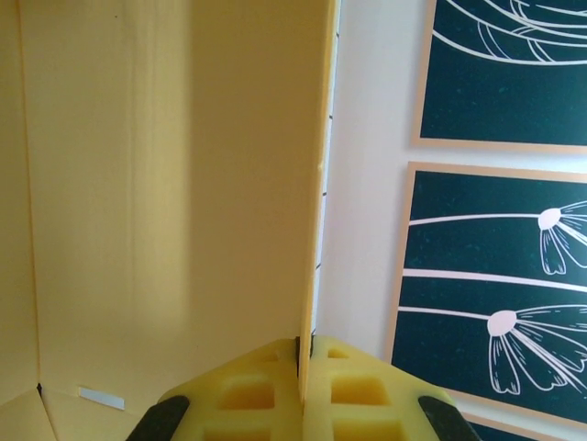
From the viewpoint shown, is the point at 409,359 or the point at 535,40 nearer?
the point at 535,40

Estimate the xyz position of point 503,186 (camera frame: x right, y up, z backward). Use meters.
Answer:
(0.267, 0.049, -0.456)

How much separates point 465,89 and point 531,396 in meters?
0.417

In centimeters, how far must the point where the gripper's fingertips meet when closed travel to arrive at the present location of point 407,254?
44.5

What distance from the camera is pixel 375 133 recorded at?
495 millimetres

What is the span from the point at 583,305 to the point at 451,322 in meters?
0.156

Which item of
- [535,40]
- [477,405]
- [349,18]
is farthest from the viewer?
[477,405]

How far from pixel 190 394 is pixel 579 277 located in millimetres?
534

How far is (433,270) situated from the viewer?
19.75 inches

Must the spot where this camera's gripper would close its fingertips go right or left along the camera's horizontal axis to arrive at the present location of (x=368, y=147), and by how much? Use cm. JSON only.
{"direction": "right", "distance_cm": 10.2}

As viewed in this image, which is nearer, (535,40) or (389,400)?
(389,400)

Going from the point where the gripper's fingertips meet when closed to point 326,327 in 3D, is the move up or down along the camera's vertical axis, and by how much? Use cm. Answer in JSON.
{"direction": "down", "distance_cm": 12.6}

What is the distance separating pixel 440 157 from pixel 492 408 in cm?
35.9

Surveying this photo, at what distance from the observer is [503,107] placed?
0.443 m

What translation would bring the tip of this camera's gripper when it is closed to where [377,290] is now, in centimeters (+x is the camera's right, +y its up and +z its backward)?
(12.1, -6.3, -43.8)

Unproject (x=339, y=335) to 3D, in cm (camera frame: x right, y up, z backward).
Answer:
(7.2, -17.2, -56.0)

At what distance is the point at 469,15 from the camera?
439 millimetres

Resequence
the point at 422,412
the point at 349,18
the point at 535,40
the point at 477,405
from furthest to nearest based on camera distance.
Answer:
the point at 477,405 > the point at 349,18 > the point at 535,40 > the point at 422,412

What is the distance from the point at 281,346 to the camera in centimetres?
8.3

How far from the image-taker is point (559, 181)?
43.5cm

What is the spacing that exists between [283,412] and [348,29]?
0.514 m

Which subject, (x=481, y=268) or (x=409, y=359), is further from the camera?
(x=409, y=359)

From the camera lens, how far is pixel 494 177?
0.458m

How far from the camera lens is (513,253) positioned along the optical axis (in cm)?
46.5

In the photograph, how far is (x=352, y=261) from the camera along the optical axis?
1.753ft

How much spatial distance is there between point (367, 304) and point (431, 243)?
130 mm

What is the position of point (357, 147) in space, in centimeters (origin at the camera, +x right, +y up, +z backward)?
(8.9, 10.7, -50.5)
